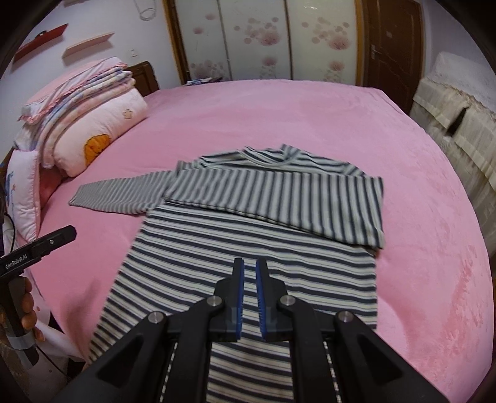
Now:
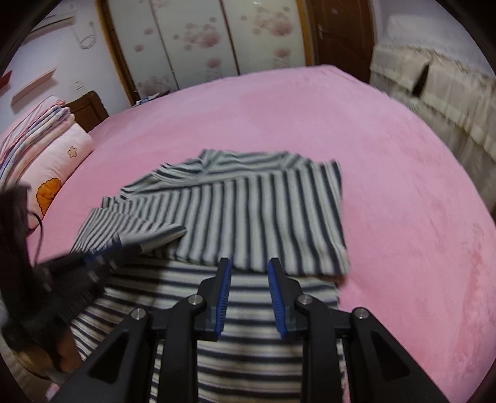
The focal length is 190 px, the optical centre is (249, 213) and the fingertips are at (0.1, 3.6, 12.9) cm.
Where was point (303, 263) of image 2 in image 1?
[356, 237]
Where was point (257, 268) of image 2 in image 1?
[327, 235]
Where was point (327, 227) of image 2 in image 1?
[372, 218]
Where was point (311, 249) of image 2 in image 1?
[362, 229]
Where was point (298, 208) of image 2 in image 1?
[355, 202]
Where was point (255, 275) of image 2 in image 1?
[326, 240]
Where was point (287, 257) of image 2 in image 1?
[346, 232]
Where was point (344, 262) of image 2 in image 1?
[382, 241]
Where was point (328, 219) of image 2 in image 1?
[374, 213]
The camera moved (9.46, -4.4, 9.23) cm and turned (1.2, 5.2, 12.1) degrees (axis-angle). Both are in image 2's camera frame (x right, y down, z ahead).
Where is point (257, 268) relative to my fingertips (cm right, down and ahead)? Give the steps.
In image 1: (327, 235)
Lens distortion: too large to triangulate
Depth ≈ 19.8 cm
Right of the camera ≈ 0.9 cm
Down from the camera ≈ 5.9 cm
From the fingertips = (right, down, depth) - fingertips = (0.9, 5.9, 19.8) - (0.1, 3.6, 12.9) = (0.8, 2.3, 6.9) cm
Between the fingers? no
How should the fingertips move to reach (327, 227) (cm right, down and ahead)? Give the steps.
In image 1: (372, 218)
Lens distortion: too large to triangulate
Depth ≈ 20.7 cm
Right of the camera ≈ 9.0 cm
Down from the camera ≈ 1.6 cm
From the fingertips = (right, down, depth) - fingertips = (9.0, 1.6, 20.7) - (0.1, 3.6, 12.9) = (8.9, -2.0, 7.8) cm
Between the fingers? no
